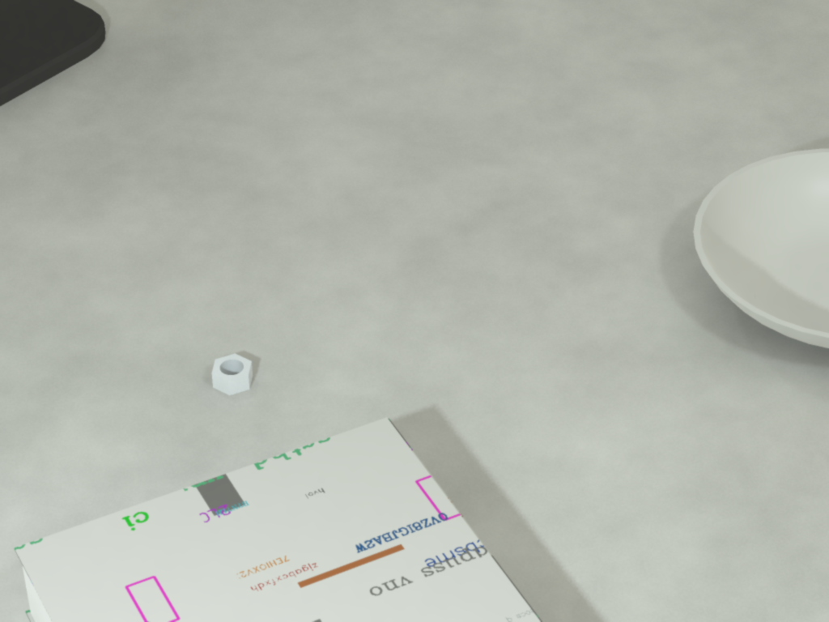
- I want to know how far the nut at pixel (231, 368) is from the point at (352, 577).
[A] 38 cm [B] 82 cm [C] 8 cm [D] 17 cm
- [D]
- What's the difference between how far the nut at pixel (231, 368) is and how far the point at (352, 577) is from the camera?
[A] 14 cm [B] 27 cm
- [A]
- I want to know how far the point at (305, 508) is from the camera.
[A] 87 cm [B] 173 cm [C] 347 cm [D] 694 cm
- [A]
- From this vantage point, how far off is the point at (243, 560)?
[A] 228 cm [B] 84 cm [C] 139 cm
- [B]
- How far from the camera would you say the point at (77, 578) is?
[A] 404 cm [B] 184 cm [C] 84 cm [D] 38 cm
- [C]
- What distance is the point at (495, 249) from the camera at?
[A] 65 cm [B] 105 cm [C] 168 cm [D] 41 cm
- [B]
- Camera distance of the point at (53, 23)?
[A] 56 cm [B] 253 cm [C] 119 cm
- [C]
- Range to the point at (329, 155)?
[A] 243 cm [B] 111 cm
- [B]
